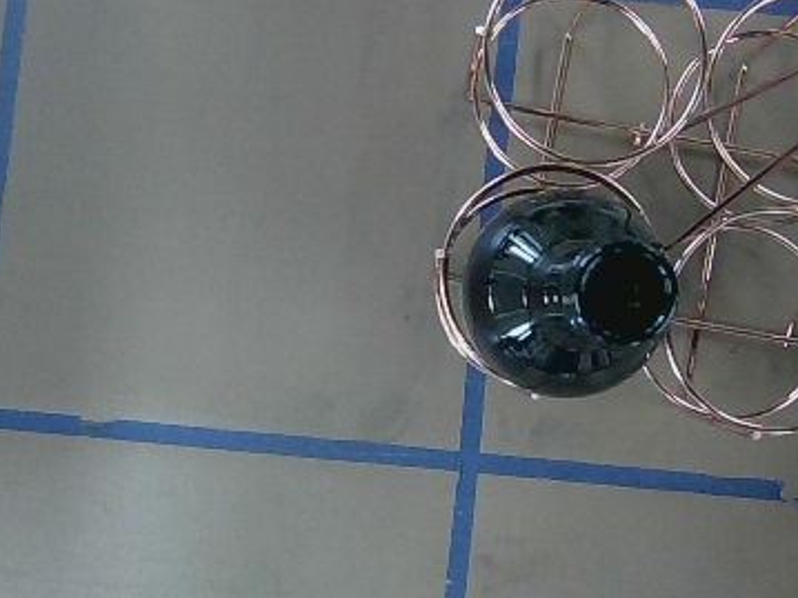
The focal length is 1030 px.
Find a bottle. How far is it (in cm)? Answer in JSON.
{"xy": [572, 287], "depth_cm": 25.3}
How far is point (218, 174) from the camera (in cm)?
50.4
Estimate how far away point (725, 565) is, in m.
0.50
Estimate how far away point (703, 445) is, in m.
0.50
